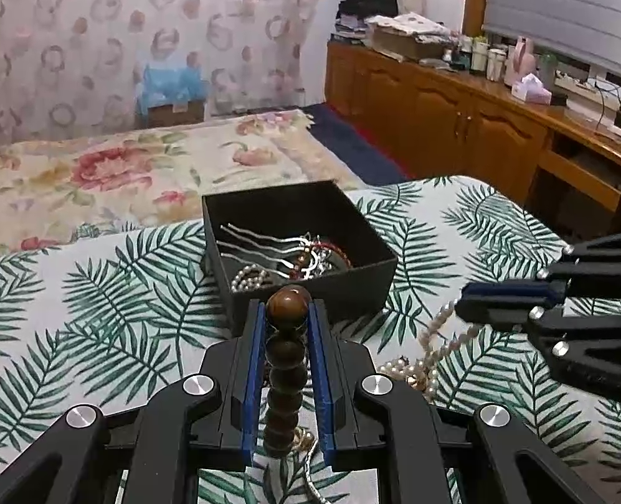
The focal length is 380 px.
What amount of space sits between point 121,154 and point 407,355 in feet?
3.86

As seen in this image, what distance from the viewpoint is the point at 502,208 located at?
47.3 cm

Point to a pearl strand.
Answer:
(443,339)

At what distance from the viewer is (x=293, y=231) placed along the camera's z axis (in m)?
0.38

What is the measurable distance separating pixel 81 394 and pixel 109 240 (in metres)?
0.18

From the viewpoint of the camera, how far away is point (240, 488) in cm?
19.2

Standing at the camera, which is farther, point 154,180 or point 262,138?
point 262,138

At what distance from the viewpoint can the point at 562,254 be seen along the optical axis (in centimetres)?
19.2

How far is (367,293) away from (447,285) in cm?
10.3

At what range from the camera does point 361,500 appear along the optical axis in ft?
0.63

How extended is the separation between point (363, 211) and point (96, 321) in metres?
0.30

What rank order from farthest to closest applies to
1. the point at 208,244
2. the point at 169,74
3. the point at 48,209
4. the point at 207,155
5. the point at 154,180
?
the point at 169,74 > the point at 207,155 > the point at 154,180 > the point at 48,209 > the point at 208,244

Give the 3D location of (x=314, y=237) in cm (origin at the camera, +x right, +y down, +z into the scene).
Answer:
(0.4, -1.5, 38.5)

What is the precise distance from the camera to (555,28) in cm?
129.4

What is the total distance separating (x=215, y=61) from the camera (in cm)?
189.9

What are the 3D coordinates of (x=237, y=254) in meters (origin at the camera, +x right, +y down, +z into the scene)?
(-0.067, 0.003, 0.348)

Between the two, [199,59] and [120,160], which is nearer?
[120,160]

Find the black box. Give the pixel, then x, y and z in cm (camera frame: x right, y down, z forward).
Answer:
(307, 253), at (-0.3, 0.1, 33.6)

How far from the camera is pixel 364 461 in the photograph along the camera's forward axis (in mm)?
72
